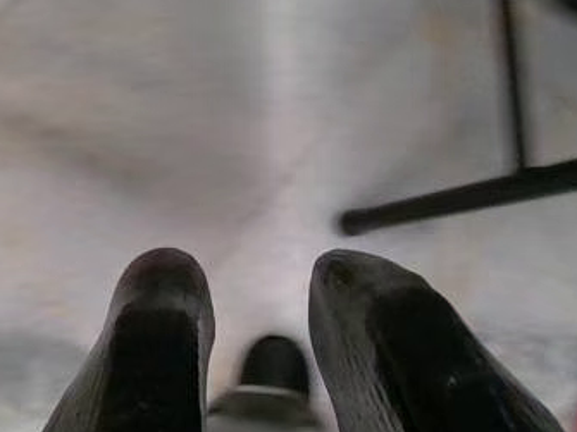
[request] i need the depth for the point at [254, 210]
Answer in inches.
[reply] 26.0in.
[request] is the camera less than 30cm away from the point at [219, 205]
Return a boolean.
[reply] False
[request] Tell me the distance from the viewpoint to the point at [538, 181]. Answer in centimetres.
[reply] 49.2cm.
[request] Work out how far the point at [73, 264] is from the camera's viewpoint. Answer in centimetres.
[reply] 64.0cm.
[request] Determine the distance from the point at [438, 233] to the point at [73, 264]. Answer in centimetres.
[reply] 34.4cm.
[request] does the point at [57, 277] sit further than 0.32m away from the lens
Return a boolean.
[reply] True
